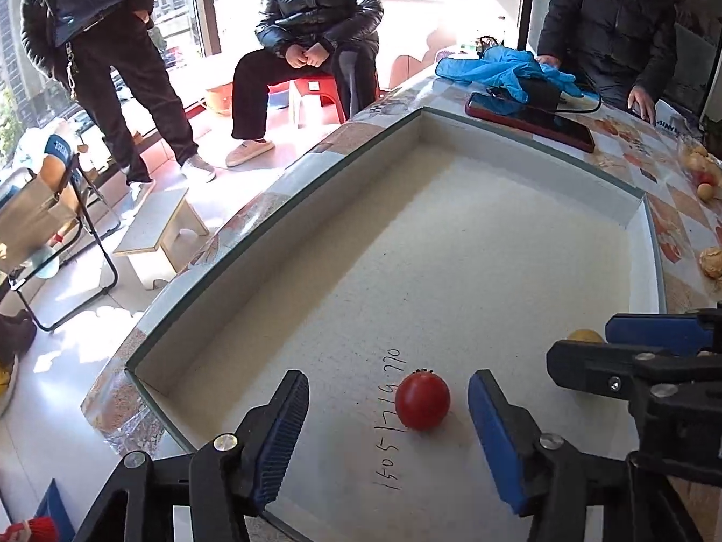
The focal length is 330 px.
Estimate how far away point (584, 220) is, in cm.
22.0
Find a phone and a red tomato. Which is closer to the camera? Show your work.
Phone: pixel (504, 112), depth ≈ 32.8 cm
Red tomato: pixel (423, 393), depth ≈ 11.9 cm
Compare the depths: 11.9 < 32.8
Answer: red tomato
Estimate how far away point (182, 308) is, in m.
0.125
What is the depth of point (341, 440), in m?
0.126
